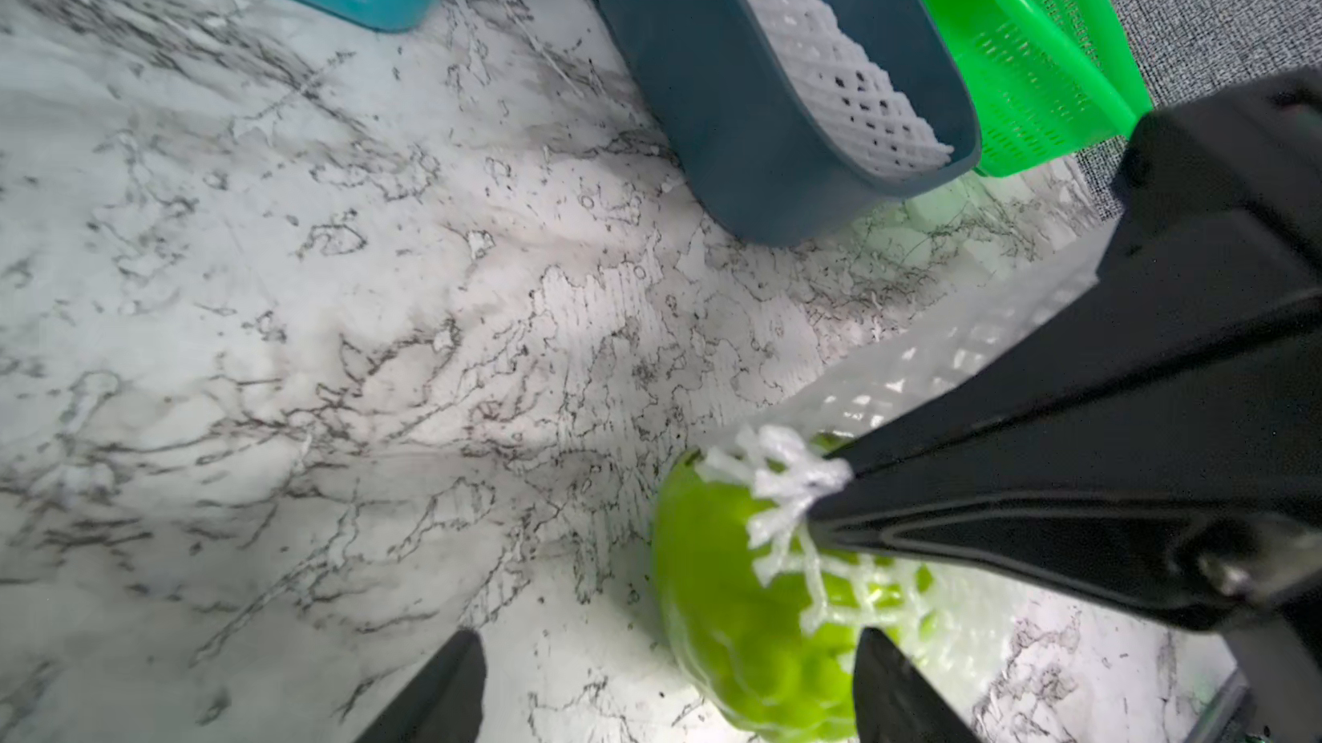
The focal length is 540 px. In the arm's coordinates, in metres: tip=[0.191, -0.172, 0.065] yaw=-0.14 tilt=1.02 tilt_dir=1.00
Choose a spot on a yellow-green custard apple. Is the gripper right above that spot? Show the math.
Yellow-green custard apple: pixel (748, 635)
Where the gripper would land: (533, 637)
Error right in the picture ≈ 0.025 m
Error up in the picture ≈ 0.002 m
Picture right, in the arm's axes = (cos(yaw), sin(yaw)) = (cos(-0.14), sin(-0.14)) = (0.990, -0.140)
Picture up, in the arm's axes = (-sin(yaw), cos(yaw)) = (0.140, 0.990)
Move = error right × picture right + error up × picture up = 0.025 × (0.990, -0.140) + 0.002 × (0.140, 0.990) = (0.025, -0.002) m
Target = tip + move = (0.191, -0.172) + (0.025, -0.002) = (0.216, -0.174) m
Distance to move = √(0.025² + (-0.002)²) = 0.025 m
Lined up (within 0.02 m)? 0.025 ≥ 0.02, so no
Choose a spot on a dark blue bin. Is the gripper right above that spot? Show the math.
Dark blue bin: pixel (705, 68)
Where the gripper would land: (533, 637)
Error right in the picture ≈ 0.030 m
Error up in the picture ≈ 0.170 m
Picture right, in the arm's axes = (cos(yaw), sin(yaw)) = (cos(-0.14), sin(-0.14)) = (0.990, -0.140)
Picture up, in the arm's axes = (-sin(yaw), cos(yaw)) = (0.140, 0.990)
Move = error right × picture right + error up × picture up = 0.030 × (0.990, -0.140) + 0.170 × (0.140, 0.990) = (0.054, 0.164) m
Target = tip + move = (0.191, -0.172) + (0.054, 0.164) = (0.245, -0.008) m
Distance to move = √(0.054² + 0.164²) = 0.173 m
Lined up (within 0.02 m)? 0.173 ≥ 0.02, so no
